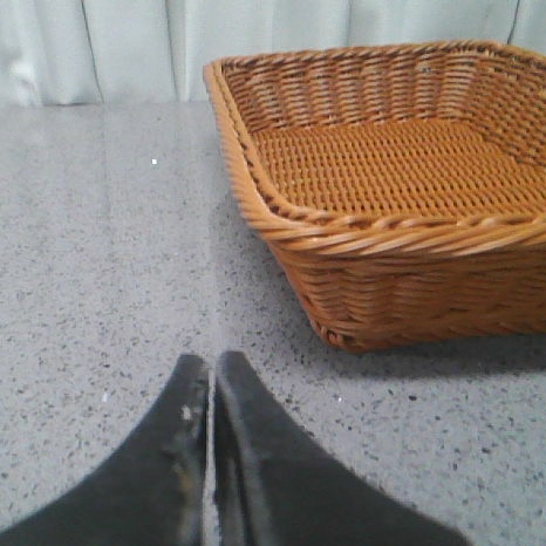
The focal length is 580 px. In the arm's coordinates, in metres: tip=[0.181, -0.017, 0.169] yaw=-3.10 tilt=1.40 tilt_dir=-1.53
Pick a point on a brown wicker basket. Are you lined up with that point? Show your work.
Brown wicker basket: pixel (394, 224)
Spot straight below the gripper: below the picture
Error right in the picture ≈ 0.061 m
Error up in the picture ≈ 0.081 m
Picture right, in the arm's axes = (cos(yaw), sin(yaw)) = (cos(-3.10), sin(-3.10)) = (-0.999, -0.042)
Picture up, in the arm's axes = (-sin(yaw), cos(yaw)) = (0.042, -0.999)
Move = error right × picture right + error up × picture up = 0.061 × (-0.999, -0.042) + 0.081 × (0.042, -0.999) = (-0.058, -0.083) m
Target = tip + move = (0.181, -0.017) + (-0.058, -0.083) = (0.123, -0.100) m
Length of the move = √((-0.058)² + (-0.083)²) = 0.101 m
Lined up (within 0.02 m)? 0.101 ≥ 0.02, so no
